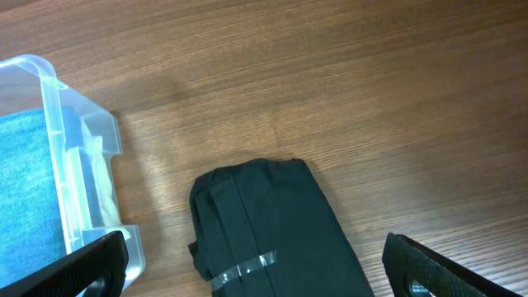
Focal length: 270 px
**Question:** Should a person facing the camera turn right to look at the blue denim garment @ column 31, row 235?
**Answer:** yes

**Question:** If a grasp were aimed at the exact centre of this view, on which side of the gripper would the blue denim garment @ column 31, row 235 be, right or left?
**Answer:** left

